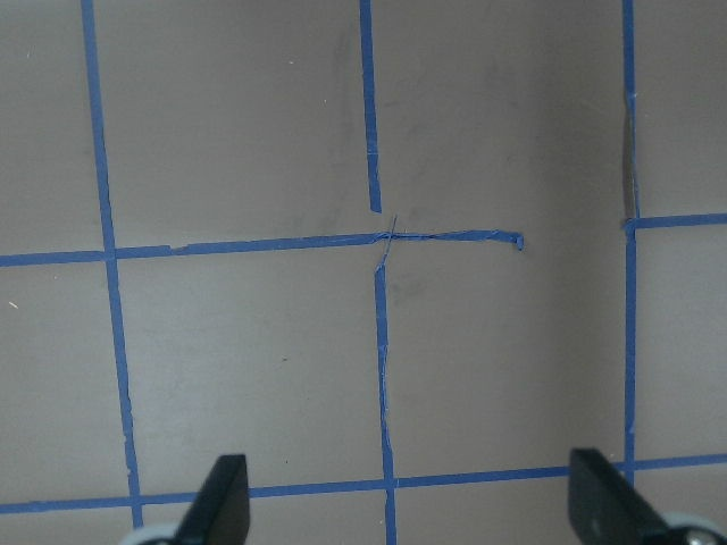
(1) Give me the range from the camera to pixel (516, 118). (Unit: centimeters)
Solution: The camera is 48.0 cm from pixel (516, 118).
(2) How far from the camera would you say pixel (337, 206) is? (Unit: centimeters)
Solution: That's 48.4 cm.
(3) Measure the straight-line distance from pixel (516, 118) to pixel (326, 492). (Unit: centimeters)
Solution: Around 39.7 cm.
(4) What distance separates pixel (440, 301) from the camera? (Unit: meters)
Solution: About 0.497 m from the camera.
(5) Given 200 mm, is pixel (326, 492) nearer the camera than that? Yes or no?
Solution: no
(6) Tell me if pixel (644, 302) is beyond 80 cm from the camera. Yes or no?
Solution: no
